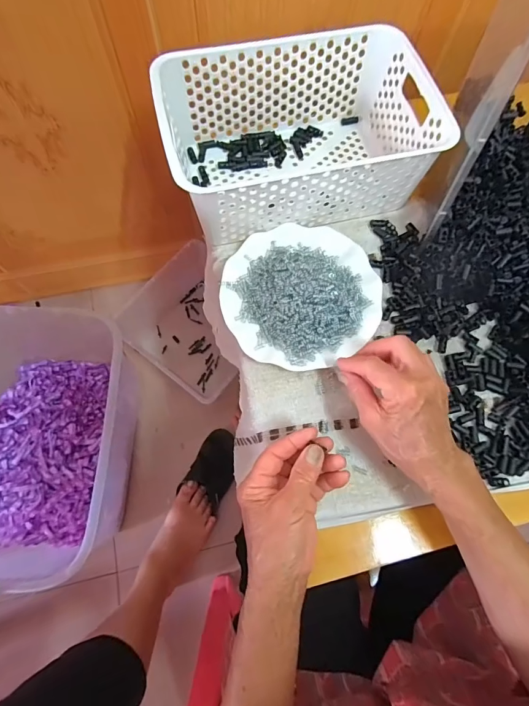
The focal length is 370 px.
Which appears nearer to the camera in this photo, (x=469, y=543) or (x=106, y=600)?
(x=469, y=543)

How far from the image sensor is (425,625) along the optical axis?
414mm

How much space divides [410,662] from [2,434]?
79.6cm

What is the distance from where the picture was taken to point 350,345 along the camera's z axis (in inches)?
16.00

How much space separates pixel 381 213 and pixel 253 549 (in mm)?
420

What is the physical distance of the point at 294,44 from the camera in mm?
442

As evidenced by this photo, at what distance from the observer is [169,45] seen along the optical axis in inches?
19.47

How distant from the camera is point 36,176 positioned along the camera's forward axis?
634 millimetres

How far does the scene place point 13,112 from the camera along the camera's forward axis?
52.9 centimetres

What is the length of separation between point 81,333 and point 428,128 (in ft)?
2.73

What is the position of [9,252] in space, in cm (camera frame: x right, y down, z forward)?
(-54.2, -21.3, 78.0)

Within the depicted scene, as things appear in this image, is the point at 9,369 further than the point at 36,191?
Yes

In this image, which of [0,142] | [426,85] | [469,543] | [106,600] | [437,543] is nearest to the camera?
[469,543]

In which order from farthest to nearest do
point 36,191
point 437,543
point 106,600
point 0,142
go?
point 106,600
point 36,191
point 0,142
point 437,543

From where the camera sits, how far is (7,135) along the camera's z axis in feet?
1.83

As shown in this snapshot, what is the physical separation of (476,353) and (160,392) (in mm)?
685

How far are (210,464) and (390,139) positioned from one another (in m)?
0.68

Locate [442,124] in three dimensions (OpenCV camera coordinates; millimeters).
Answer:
(197, -253, 406)

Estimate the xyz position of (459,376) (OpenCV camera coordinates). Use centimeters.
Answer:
(21.9, 2.7, 41.3)

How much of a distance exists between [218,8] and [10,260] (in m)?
0.64

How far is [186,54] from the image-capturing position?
423 mm

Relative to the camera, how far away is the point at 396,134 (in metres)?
0.49

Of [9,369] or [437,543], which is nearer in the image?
[437,543]
